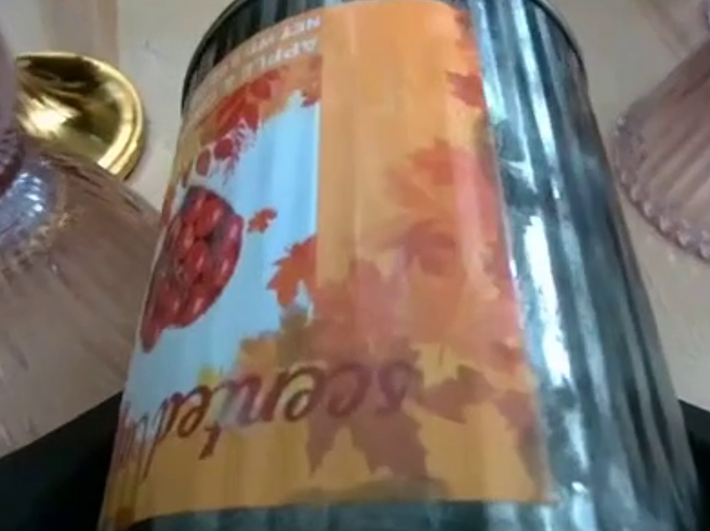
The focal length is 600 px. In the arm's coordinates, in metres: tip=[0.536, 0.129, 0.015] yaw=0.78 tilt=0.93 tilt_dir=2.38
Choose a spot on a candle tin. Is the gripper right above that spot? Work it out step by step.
Candle tin: pixel (383, 271)
Going straight down, the gripper lands at: (391, 404)
Error right in the image ≈ -0.003 m
Error up in the image ≈ -0.004 m
Image right, in the arm's axes = (cos(yaw), sin(yaw)) = (cos(0.78), sin(0.78)) = (0.711, 0.703)
Image up, in the arm's axes = (-sin(yaw), cos(yaw)) = (-0.703, 0.711)
Move = error right × image right + error up × image up = -0.003 × (0.711, 0.703) + (-0.004) × (-0.703, 0.711) = (0.001, -0.005) m
Goal = tip + move = (0.536, 0.129) + (0.001, -0.005) = (0.537, 0.124) m
Distance to move = √(0.001² + (-0.005)²) = 0.005 m
Lined up (within 0.02 m)? 0.005 < 0.02, so yes
